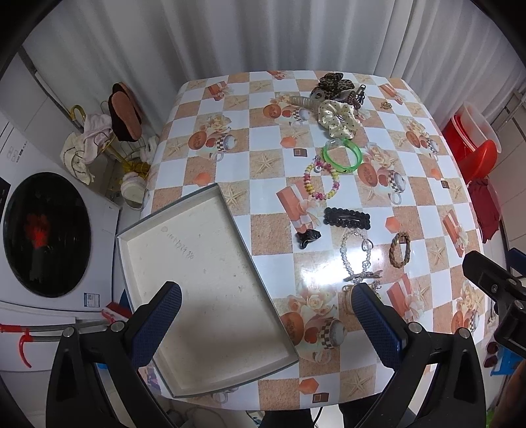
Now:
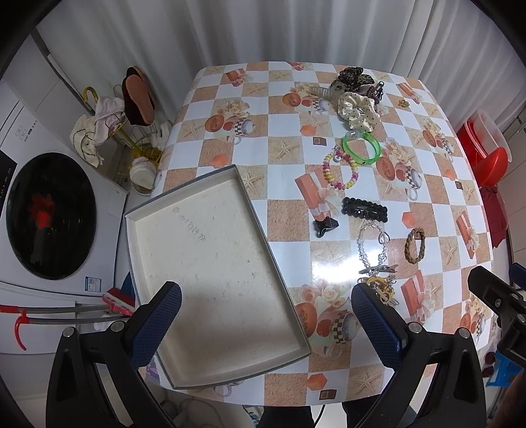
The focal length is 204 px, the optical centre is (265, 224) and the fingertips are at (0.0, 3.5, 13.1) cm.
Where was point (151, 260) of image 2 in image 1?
[144, 278]
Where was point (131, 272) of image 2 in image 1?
[126, 290]
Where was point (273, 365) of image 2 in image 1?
[265, 372]
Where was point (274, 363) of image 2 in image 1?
[266, 370]
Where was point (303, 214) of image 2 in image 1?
[286, 227]
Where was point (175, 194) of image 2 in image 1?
[162, 214]
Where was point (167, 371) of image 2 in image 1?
[166, 381]
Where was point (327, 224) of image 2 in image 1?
[309, 236]
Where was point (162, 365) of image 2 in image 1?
[161, 377]
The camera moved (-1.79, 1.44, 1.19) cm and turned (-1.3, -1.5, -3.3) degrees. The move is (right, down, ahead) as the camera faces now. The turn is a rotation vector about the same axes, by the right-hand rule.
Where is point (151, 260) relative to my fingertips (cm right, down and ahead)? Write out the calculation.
In image 1: (144, 278)
Lens distortion: too large to triangulate
Estimated depth ≈ 29.3 cm
Right of the camera ≈ -18.6 cm
Down from the camera ≈ 5.9 cm
From the fingertips = (right, down, depth) - fingertips = (-18.6, 5.9, 29.3) - (0.0, 3.5, 13.1) = (-18.6, 2.4, 16.2) cm
Between the fingers? no
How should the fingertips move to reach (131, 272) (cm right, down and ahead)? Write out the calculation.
In image 1: (126, 290)
Lens distortion: too large to triangulate
Estimated depth ≈ 25.5 cm
Right of the camera ≈ -20.5 cm
Down from the camera ≈ 7.2 cm
From the fingertips = (right, down, depth) - fingertips = (-20.5, 7.2, 25.5) - (0.0, 3.5, 13.1) = (-20.5, 3.7, 12.4) cm
Between the fingers? no
